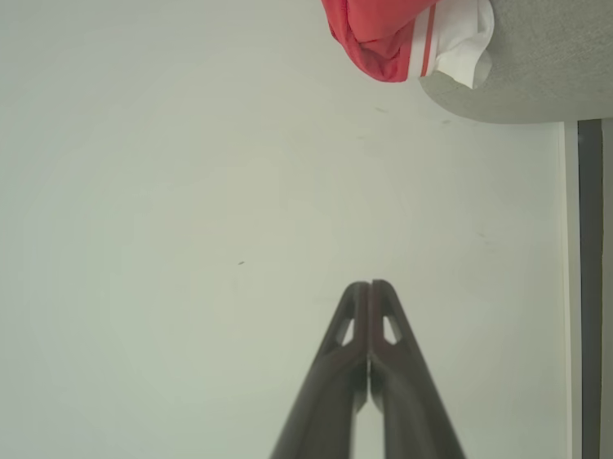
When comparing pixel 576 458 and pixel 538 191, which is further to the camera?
pixel 576 458

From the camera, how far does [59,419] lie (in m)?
0.639

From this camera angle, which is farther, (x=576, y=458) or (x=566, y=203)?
(x=576, y=458)

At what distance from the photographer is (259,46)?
54.5cm

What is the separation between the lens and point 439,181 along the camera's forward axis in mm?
577

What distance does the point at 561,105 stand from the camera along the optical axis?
0.252 meters

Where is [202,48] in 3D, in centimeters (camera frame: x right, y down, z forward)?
(-12.7, -22.7, 54.6)

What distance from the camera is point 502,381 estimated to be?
0.644 m

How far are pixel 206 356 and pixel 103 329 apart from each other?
5.68 inches

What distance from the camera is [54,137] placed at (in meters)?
0.564

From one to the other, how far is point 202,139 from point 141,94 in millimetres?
88

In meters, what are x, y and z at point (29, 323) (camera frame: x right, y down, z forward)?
(-0.373, 0.130, 0.609)

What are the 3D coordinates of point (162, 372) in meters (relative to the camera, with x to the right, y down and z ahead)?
(-0.211, 0.214, 0.635)

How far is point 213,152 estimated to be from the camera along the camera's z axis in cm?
57.3

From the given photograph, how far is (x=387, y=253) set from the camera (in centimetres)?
59.9

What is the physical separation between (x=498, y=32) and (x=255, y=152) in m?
0.386

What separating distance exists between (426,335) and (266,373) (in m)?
0.261

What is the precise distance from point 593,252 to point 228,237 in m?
0.584

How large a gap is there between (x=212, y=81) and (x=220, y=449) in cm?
55.8

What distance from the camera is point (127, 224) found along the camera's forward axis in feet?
1.939
